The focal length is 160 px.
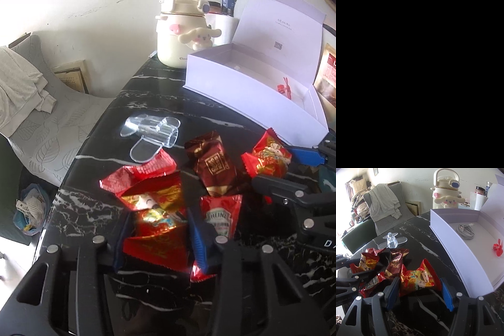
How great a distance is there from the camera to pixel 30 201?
537mm

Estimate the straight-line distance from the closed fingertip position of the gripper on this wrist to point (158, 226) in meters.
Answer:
0.031

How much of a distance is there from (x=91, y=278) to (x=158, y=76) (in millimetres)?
296

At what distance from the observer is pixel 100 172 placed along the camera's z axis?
15.0cm

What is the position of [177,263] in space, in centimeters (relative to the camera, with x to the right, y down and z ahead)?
(0.7, 6.8, 9.8)

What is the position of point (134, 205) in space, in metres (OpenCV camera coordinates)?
(-0.025, 0.028, 0.112)

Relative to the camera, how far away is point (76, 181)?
143 mm

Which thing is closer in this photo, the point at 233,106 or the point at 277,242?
the point at 277,242

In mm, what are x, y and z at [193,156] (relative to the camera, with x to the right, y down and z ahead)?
(24, -11, 148)

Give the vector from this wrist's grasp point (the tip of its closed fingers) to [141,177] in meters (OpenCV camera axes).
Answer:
(-0.016, -0.025, 0.001)

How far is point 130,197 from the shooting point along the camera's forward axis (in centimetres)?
11.7

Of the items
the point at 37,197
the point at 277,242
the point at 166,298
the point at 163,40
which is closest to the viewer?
the point at 166,298

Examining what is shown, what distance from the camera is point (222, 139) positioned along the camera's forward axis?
17.5 centimetres

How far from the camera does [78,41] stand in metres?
0.486

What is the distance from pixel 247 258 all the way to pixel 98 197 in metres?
0.129

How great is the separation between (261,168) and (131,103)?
0.603 ft

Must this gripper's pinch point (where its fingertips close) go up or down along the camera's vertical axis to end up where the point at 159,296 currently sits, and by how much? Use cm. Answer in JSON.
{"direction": "down", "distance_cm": 6.6}

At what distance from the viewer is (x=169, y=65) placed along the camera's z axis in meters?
0.265

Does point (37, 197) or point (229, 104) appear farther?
point (37, 197)

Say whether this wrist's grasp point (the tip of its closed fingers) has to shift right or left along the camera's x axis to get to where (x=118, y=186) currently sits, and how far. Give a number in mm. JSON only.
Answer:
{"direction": "left", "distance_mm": 34}

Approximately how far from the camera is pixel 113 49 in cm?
53.4

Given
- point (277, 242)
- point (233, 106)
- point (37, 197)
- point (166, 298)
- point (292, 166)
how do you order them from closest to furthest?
point (166, 298)
point (277, 242)
point (292, 166)
point (233, 106)
point (37, 197)

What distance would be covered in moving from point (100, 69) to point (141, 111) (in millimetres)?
675

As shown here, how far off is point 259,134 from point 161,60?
0.233 meters

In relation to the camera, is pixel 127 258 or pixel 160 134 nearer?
pixel 127 258

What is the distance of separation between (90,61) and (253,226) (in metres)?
0.882

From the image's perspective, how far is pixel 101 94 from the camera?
2.522ft
